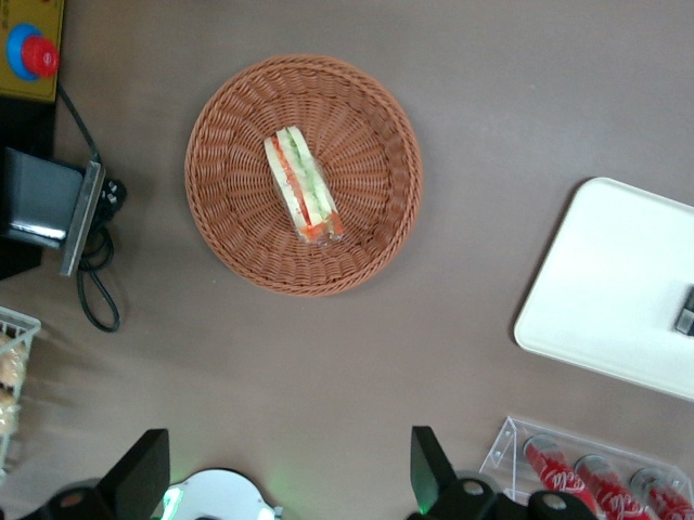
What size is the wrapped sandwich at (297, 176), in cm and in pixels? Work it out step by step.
Real size ≈ 15.0 cm
Edges: (278, 130), (324, 238)
Size in pixels = √((324 - 278)² + (238 - 130)²) = 117 px
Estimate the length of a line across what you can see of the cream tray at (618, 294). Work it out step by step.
Real size ≈ 27.3 cm
Edges: (600, 372), (655, 195)
Size in pixels = √((655 - 600)² + (372 - 195)²) = 185 px
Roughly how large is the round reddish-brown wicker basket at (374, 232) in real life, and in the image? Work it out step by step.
Real size ≈ 29.2 cm
Edges: (303, 55), (303, 295)
Size in pixels = 295 - 55 = 240 px
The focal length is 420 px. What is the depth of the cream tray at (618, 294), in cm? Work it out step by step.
Distance = focal length × real size / size in pixels = 420 × 27.3 / 185 = 62.0 cm
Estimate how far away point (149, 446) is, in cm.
12.5
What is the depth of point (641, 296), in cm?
61.1
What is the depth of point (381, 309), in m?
0.625
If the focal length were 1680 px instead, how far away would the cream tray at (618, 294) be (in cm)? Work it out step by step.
Distance = focal length × real size / size in pixels = 1680 × 27.3 / 185 = 247.9 cm
